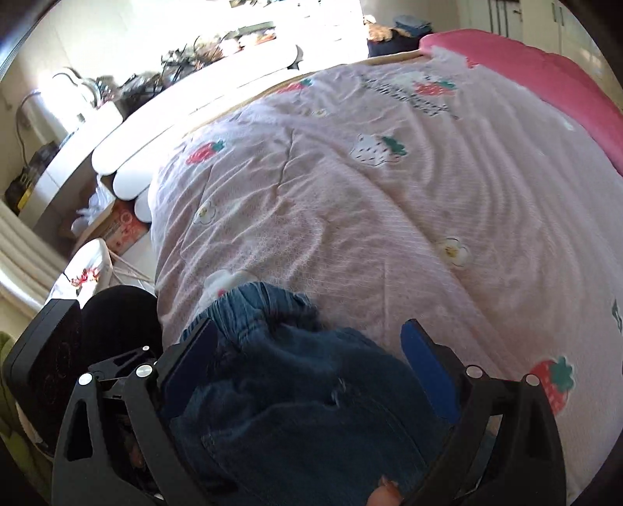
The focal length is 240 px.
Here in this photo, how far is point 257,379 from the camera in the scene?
0.396 feet

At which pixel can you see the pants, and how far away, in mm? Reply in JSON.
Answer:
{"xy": [295, 389], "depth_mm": 108}

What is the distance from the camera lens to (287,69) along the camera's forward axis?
3.268 ft

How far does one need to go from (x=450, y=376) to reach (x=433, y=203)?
0.177 m

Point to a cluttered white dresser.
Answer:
(86, 135)

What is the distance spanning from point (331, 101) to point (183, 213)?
30.1 cm

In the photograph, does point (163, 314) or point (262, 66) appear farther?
point (262, 66)

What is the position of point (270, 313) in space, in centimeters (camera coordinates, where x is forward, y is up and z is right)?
(12.8, -3.1, -2.1)

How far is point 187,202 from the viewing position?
28.4 centimetres

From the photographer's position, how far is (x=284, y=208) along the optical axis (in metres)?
0.232

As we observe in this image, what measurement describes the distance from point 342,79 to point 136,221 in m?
1.262

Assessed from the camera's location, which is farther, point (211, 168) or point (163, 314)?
point (211, 168)

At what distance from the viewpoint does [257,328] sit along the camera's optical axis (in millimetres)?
120

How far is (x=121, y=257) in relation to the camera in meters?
1.090

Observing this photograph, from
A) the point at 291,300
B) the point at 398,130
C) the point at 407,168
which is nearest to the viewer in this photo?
the point at 291,300

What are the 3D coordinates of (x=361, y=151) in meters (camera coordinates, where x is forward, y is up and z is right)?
(0.257, 0.123, 0.061)

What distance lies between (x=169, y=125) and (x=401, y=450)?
1310 mm

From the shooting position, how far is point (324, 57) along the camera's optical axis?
1026mm

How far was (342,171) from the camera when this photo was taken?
246 mm

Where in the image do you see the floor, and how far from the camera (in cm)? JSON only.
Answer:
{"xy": [144, 257], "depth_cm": 106.3}
